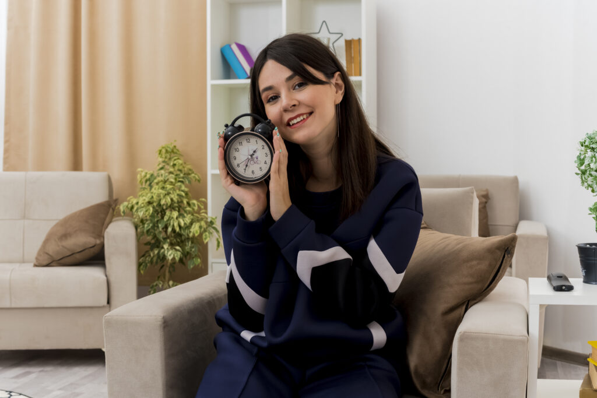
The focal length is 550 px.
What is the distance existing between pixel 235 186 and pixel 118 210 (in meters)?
2.70

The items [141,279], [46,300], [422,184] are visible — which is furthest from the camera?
[141,279]

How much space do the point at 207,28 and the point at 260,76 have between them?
2079 mm

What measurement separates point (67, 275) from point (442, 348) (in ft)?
6.41

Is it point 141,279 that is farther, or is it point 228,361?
point 141,279

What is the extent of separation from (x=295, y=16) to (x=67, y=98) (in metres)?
1.63

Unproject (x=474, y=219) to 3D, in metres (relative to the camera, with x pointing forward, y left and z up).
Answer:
(1.91, -0.61, -0.07)

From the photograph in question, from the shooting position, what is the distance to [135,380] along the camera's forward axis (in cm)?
119

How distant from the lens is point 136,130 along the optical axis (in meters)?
3.73

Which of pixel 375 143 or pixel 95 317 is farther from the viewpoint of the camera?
pixel 95 317

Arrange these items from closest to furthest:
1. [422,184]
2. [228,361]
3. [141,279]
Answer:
[228,361] → [422,184] → [141,279]

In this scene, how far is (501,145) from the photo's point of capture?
10.5ft

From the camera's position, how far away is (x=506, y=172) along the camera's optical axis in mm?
3182

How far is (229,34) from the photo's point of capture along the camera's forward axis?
11.7 ft

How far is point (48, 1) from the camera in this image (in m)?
3.71

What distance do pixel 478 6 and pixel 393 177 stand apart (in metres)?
2.37

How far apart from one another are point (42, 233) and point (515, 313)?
8.87ft

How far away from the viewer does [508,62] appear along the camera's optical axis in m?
3.14

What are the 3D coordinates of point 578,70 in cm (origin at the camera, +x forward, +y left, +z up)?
(273, -138, 63)

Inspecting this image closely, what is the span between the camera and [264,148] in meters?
1.20

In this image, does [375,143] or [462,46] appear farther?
[462,46]

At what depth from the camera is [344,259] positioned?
47.0 inches

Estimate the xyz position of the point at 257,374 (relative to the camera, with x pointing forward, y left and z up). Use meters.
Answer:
(1.16, 0.08, -0.37)
